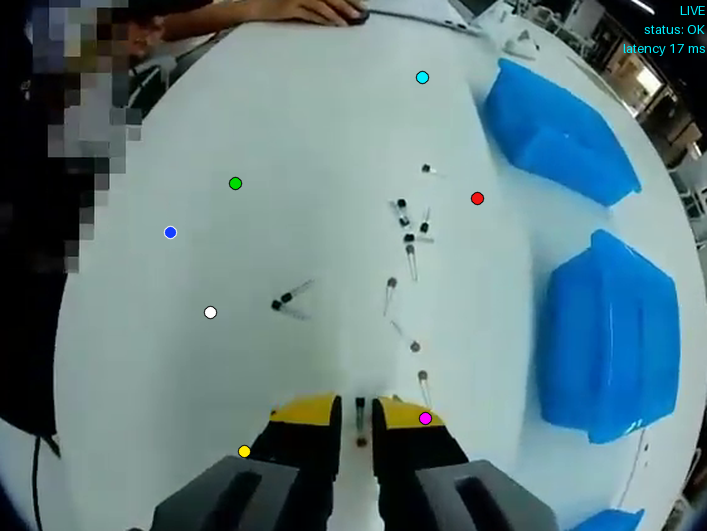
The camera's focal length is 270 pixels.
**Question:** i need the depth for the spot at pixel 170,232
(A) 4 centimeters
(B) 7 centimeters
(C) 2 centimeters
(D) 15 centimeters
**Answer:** (D) 15 centimeters

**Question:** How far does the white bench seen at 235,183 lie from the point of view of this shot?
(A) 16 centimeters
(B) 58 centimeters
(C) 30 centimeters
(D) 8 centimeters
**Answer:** (A) 16 centimeters

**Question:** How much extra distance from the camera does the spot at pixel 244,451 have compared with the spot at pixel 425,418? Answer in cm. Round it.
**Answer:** 2 centimeters

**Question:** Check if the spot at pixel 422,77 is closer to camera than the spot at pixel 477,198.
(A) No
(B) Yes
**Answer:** (A) No

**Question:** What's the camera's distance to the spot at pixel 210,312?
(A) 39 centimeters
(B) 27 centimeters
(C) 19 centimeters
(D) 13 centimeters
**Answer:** (D) 13 centimeters

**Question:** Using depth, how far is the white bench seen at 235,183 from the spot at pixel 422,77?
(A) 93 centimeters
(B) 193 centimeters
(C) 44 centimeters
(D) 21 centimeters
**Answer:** (D) 21 centimeters

